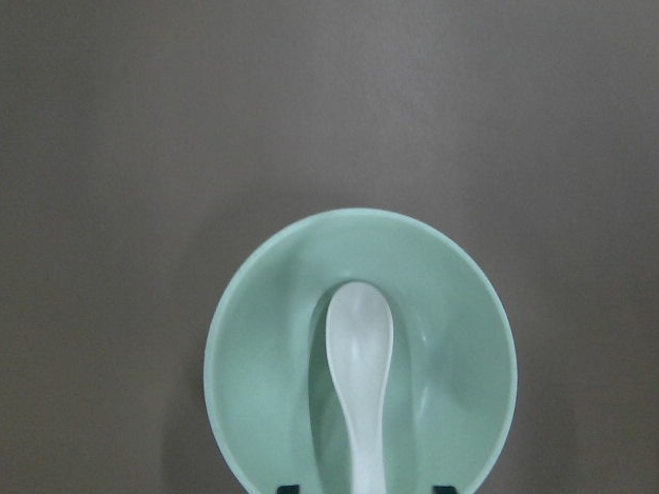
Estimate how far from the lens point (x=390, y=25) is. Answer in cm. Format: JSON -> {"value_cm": 32.7}
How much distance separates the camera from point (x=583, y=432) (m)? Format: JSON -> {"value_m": 0.284}
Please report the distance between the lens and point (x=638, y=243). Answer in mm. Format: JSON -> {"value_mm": 318}
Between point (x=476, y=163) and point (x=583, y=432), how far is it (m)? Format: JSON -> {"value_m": 0.173}
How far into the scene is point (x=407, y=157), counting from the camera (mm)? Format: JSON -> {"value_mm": 306}
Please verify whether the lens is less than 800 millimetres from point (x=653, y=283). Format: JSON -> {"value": true}
